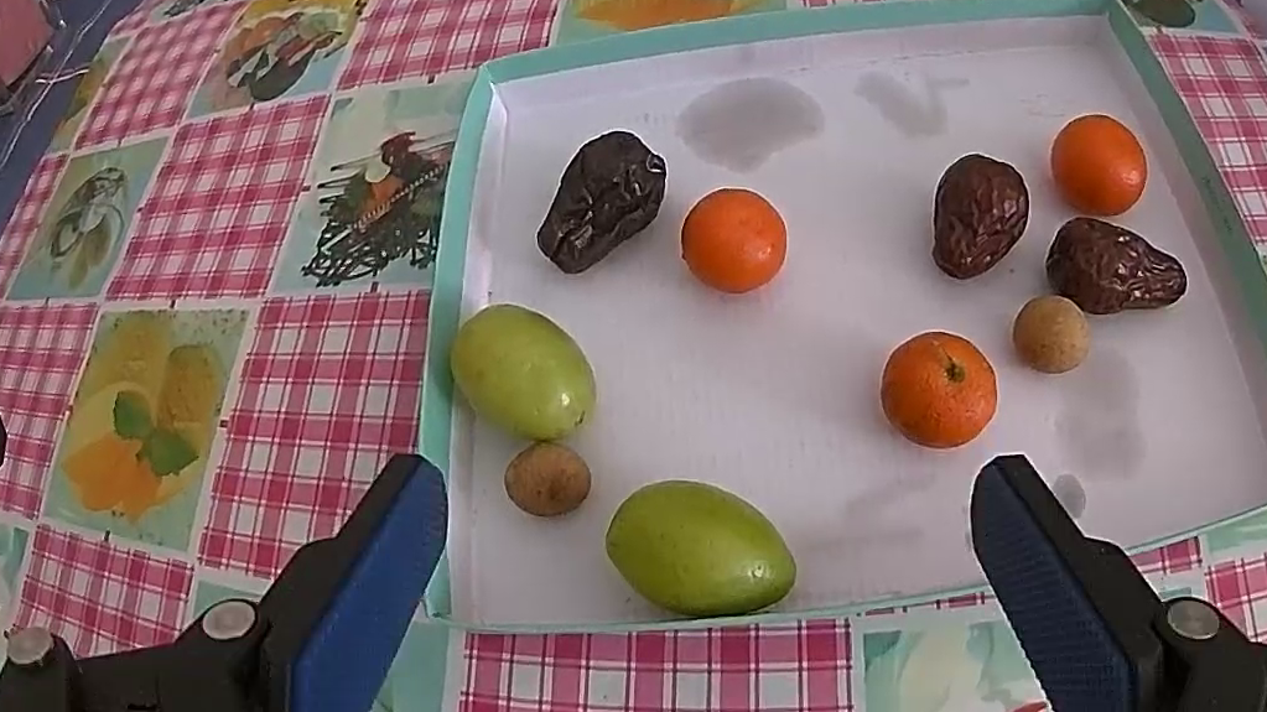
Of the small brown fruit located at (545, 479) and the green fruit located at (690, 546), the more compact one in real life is the small brown fruit.
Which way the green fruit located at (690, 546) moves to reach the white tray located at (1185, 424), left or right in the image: right.
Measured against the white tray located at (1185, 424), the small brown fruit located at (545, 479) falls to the left in the image.
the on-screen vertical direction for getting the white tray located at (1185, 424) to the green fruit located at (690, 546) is down
